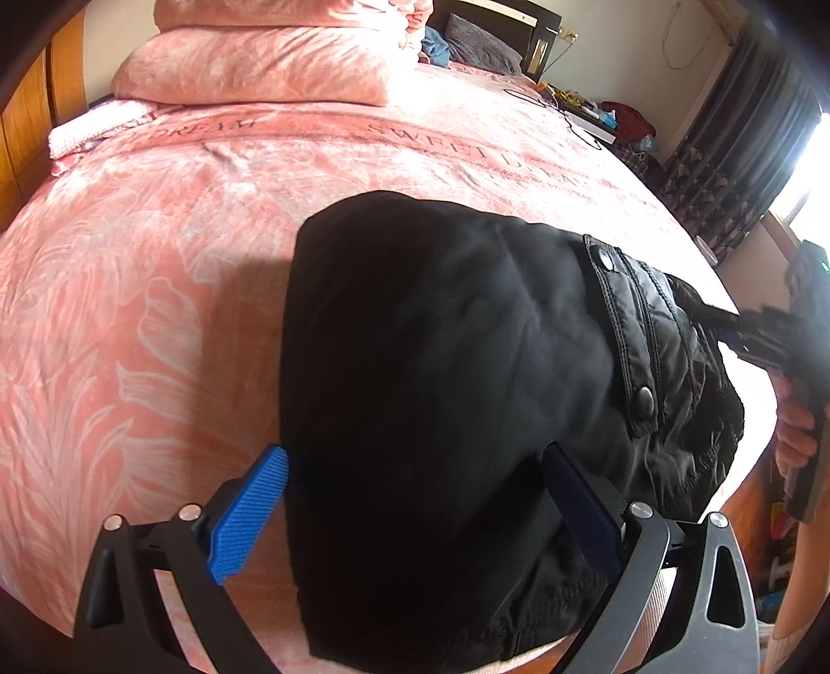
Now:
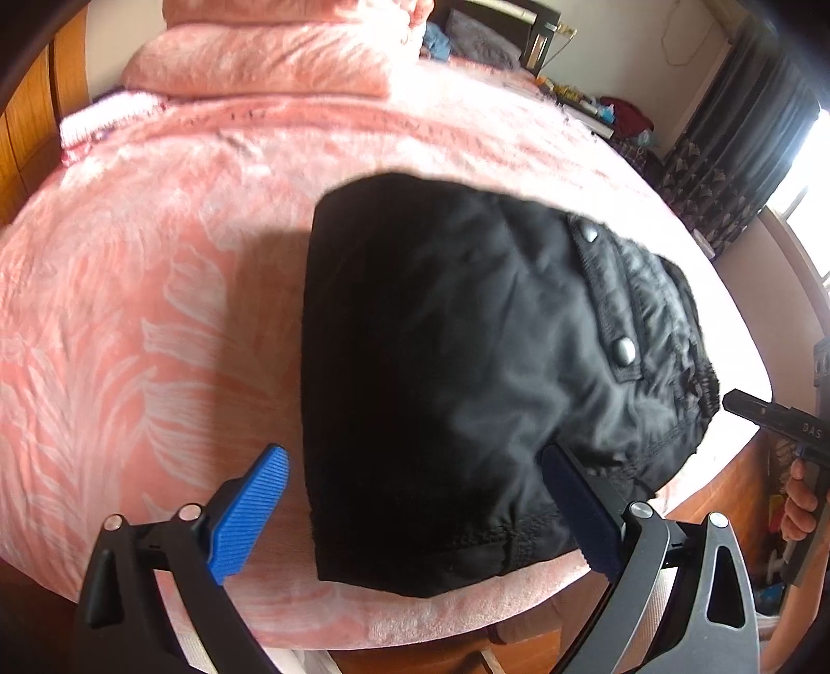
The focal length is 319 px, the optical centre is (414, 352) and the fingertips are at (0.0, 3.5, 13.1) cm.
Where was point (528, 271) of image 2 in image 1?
[540, 319]
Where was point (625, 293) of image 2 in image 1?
[643, 332]
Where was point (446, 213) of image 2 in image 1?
[444, 249]
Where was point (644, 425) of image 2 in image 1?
[659, 481]
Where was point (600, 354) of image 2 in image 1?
[619, 410]
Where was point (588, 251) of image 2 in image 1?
[607, 284]
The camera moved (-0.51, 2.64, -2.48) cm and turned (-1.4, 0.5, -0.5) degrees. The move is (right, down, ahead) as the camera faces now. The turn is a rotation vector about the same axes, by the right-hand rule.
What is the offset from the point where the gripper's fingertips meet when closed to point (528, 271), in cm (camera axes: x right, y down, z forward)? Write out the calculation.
Same point in image 1: (540, 319)
Lens distortion: too large to triangulate
Estimated depth ≈ 15.7 cm
Right of the camera ≈ 6.0 cm
Down from the camera ≈ -4.3 cm
Offset = (right, down, depth) - fingertips = (6.0, -4.3, 15.7) - (0.0, 3.5, 13.1) = (6.0, -7.8, 2.6) cm
If I closed now, would that point be between the fingertips? no
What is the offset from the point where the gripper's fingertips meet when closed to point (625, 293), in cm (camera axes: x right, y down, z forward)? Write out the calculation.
Same point in image 1: (643, 332)
Lens distortion: too large to triangulate
Estimated depth ≈ 17.4 cm
Right of the camera ≈ 13.9 cm
Down from the camera ≈ -3.9 cm
Offset = (right, down, depth) - fingertips = (13.9, -3.9, 17.4) - (0.0, 3.5, 13.1) = (13.9, -7.4, 4.3) cm
If I closed now, would that point be between the fingertips? no
